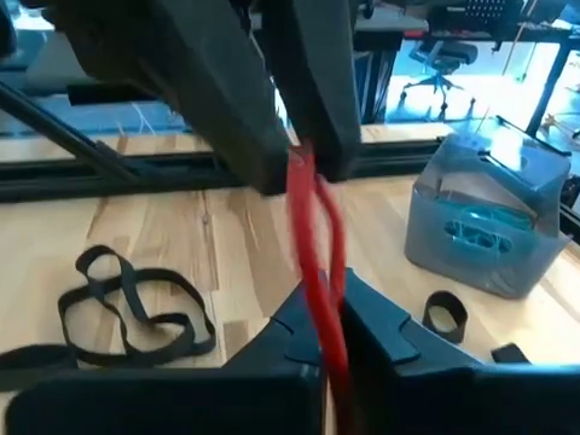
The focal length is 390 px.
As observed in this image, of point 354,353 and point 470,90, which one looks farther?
point 470,90

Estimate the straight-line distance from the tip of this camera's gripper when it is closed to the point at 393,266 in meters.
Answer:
0.306

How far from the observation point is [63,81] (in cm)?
65.6

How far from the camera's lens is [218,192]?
1.637ft

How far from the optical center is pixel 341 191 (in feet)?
1.691

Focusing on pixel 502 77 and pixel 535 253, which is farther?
pixel 502 77

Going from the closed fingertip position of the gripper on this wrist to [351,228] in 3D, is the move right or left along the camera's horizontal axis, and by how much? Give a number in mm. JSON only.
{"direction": "right", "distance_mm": 57}

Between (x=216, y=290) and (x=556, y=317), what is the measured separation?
30.9 cm

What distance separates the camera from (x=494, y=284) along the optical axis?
1.193ft

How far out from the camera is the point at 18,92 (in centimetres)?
40.9

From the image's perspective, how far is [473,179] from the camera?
51.4cm

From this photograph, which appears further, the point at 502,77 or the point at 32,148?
the point at 502,77

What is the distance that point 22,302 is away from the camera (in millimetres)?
336

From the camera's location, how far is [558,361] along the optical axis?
0.310m

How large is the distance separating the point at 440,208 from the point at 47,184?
440 mm

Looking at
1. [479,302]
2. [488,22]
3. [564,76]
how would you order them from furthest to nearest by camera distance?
[564,76] > [488,22] > [479,302]

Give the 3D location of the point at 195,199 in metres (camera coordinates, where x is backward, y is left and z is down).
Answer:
(-0.483, 0.116, -0.021)

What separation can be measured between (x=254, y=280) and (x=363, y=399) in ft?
0.998

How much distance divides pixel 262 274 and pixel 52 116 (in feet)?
0.936

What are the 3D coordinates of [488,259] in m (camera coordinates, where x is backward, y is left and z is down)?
(-0.353, -0.181, 0.038)

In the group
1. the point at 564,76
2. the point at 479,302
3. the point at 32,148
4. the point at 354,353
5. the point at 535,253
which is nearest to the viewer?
the point at 354,353

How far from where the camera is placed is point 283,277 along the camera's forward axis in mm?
378

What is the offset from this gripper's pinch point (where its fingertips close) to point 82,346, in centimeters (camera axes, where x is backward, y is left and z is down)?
(-19.4, 17.2, 8.1)

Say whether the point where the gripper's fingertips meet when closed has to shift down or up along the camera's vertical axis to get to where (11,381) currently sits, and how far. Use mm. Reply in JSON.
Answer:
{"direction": "down", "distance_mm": 93}

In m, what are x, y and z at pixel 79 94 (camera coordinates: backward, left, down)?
(-0.678, 0.363, -0.211)

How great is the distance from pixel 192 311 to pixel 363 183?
300mm

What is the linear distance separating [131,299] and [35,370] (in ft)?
0.270
